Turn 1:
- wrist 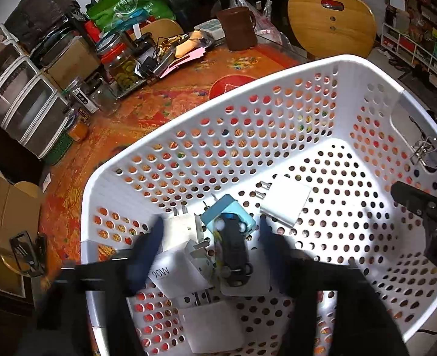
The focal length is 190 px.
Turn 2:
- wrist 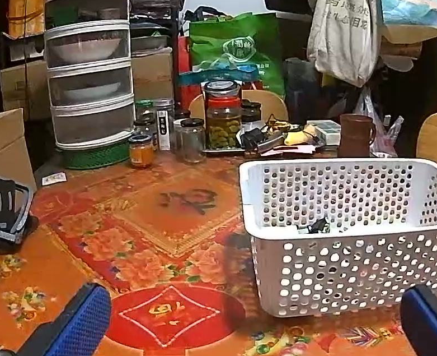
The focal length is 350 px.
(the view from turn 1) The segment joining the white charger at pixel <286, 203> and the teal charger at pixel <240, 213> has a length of 48 millimetres.
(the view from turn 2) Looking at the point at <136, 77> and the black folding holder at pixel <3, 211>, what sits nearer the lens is the black folding holder at pixel <3, 211>.
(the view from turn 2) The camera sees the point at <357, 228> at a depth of 515 millimetres.
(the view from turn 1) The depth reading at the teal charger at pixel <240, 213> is 187 millimetres.
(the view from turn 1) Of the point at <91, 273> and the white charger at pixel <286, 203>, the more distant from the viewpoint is the white charger at pixel <286, 203>.
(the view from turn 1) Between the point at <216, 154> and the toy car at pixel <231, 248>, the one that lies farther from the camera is the point at <216, 154>.
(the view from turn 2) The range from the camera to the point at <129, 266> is 481 millimetres.
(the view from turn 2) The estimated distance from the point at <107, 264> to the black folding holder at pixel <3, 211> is 239 millimetres.
